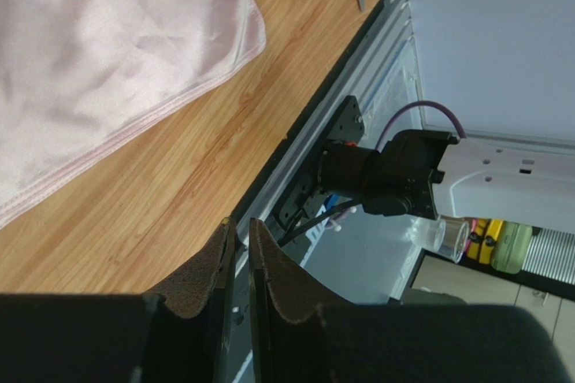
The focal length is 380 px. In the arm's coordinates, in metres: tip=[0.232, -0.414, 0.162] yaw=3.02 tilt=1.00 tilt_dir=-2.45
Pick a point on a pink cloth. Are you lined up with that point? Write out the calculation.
Pink cloth: pixel (34, 60)
Going straight down, the gripper lands at: (78, 172)
Error right in the image ≈ -0.022 m
Error up in the image ≈ 0.070 m
Image right, in the arm's axes = (cos(yaw), sin(yaw)) = (cos(3.02), sin(3.02)) = (-0.993, 0.121)
Image up, in the arm's axes = (-sin(yaw), cos(yaw)) = (-0.121, -0.993)
Move = error right · image right + error up · image up = -0.022 · (-0.993, 0.121) + 0.070 · (-0.121, -0.993) = (0.013, -0.072) m
New position = tip + move = (0.232, -0.414) + (0.013, -0.072) = (0.245, -0.486) m
Length of the move = √(0.013² + (-0.072)²) = 0.073 m
Lined up (within 0.02 m)? 0.073 ≥ 0.02, so no
